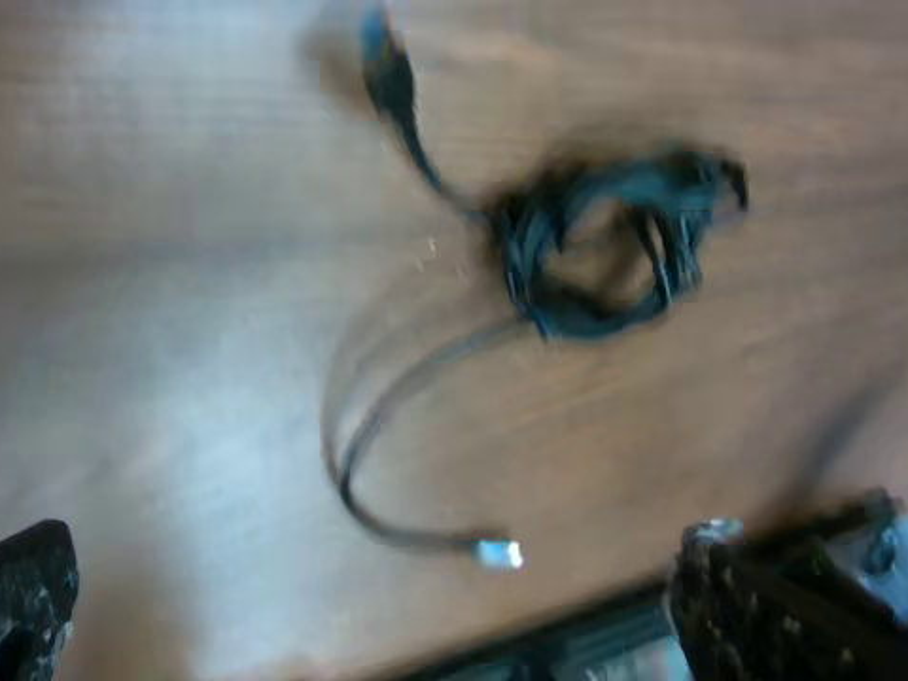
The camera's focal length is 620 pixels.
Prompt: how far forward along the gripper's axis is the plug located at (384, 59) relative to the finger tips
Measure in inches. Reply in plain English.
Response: 6 in in the pointing direction.

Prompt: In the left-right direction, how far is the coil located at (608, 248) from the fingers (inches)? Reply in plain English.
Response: 4 in to the right, more or less.

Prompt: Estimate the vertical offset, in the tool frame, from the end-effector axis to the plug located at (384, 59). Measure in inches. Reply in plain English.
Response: Moving 3 in up aligns it.

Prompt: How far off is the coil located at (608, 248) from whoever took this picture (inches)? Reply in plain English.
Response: It's roughly 12 in from the lens.

